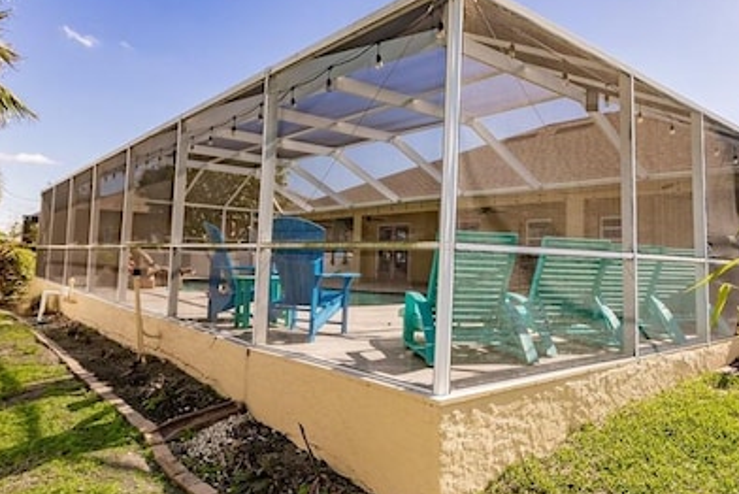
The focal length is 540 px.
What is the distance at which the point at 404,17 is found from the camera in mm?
3935

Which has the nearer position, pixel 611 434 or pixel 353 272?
pixel 611 434

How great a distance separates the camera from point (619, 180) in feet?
16.3

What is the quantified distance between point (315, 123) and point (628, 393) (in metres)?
4.79

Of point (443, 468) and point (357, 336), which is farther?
point (357, 336)

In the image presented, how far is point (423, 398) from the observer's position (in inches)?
134

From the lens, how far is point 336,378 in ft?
13.8

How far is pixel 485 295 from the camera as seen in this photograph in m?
3.85

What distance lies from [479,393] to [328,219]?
6.10 m

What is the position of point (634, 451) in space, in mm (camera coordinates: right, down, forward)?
(2037, 1565, 3966)

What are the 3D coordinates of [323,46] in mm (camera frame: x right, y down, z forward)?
(-376, -1730, 4621)

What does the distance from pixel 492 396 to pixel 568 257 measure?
4.73 ft

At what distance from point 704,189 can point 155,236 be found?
746 centimetres

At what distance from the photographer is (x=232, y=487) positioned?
4.26 metres

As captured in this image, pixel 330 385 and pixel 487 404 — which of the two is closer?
pixel 487 404

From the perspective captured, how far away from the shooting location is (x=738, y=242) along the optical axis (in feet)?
21.2

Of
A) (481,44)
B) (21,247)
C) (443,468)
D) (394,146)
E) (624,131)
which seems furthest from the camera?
(21,247)

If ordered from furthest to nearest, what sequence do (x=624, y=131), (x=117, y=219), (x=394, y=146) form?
(x=117, y=219)
(x=394, y=146)
(x=624, y=131)

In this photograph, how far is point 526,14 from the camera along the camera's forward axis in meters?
3.90

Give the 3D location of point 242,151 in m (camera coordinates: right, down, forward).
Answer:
(-1.96, -1.52, 8.74)

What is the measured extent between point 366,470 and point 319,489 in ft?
1.26

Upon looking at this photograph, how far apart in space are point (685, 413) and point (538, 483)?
1.88m

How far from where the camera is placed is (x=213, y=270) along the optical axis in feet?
22.8
